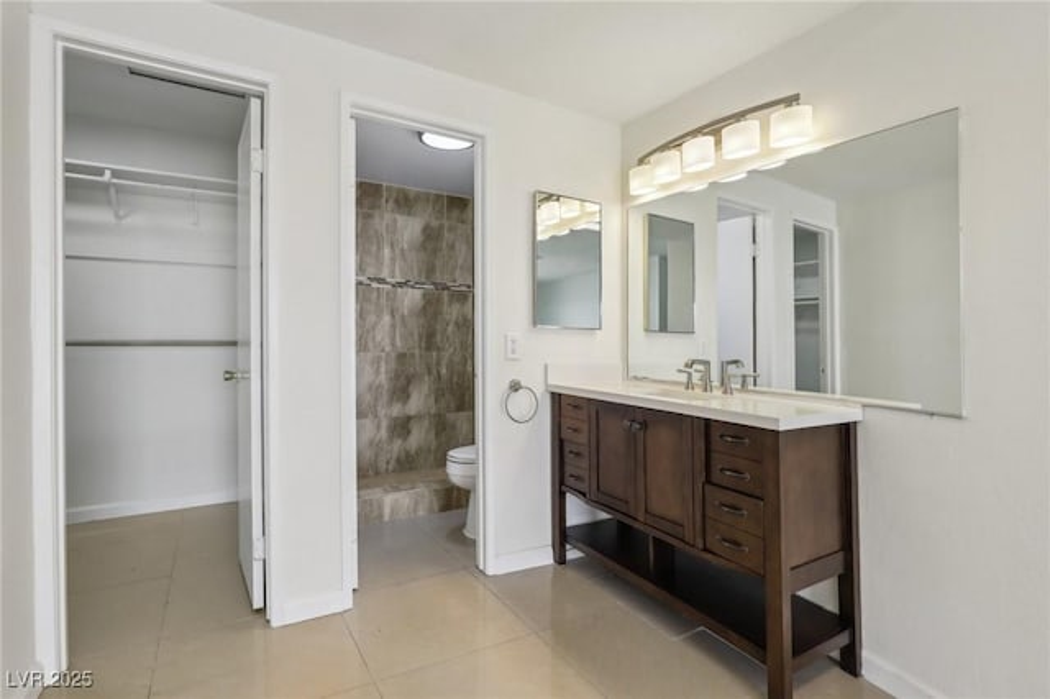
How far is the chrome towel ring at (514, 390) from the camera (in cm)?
245.5
